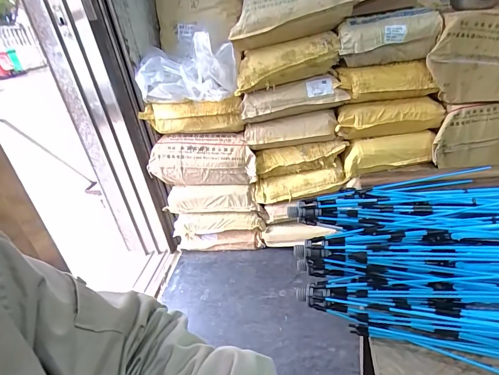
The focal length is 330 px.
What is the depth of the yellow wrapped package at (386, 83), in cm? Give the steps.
Opposite edges: (339, 86), (432, 77)
Real size ≈ 38.2 cm
Size in the image = √((432 - 339)² + (86 - 77)²) = 93 px
Distance = focal length · real size / size in the image = 330 · 38.2 / 93 = 135.5 cm
